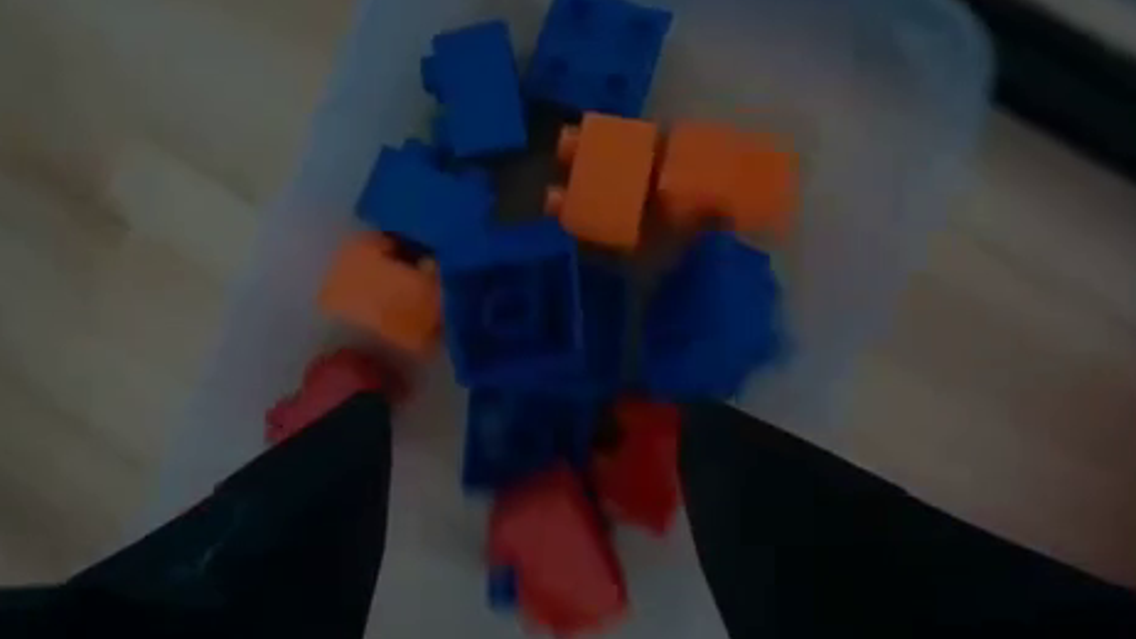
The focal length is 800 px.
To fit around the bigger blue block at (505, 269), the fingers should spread 0.03 meters.
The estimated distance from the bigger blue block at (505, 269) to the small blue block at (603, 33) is 0.07 meters.
